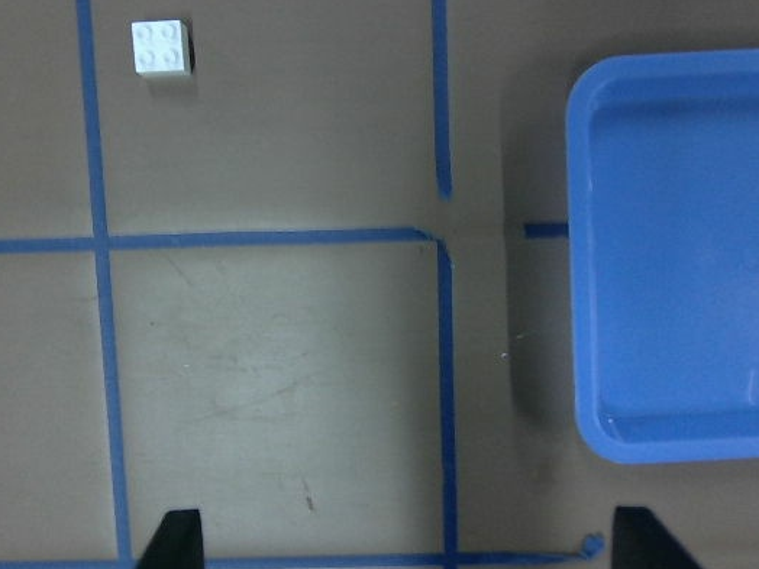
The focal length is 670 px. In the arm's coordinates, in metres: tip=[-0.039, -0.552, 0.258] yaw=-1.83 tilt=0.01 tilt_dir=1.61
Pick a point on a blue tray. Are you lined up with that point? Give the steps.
Blue tray: at (694, 145)
Going straight down, the gripper lands at: (383, 320)
Gap right in the image ≈ 0.187 m
Gap up in the image ≈ 0.106 m
Image right, in the arm's axes = (cos(yaw), sin(yaw)) = (cos(-1.83), sin(-1.83)) = (-0.256, -0.967)
Image up, in the arm's axes = (-sin(yaw), cos(yaw)) = (0.967, -0.256)
Move = gap right * image right + gap up * image up = 0.187 * (-0.256, -0.967) + 0.106 * (0.967, -0.256) = (0.055, -0.208) m
Target = tip + move = (-0.039, -0.552) + (0.055, -0.208) = (0.016, -0.760) m
Distance to move = sqrt(0.055^2 + (-0.208)^2) = 0.215 m
Lined up (within 0.02 m)? 0.215 >= 0.02, so no
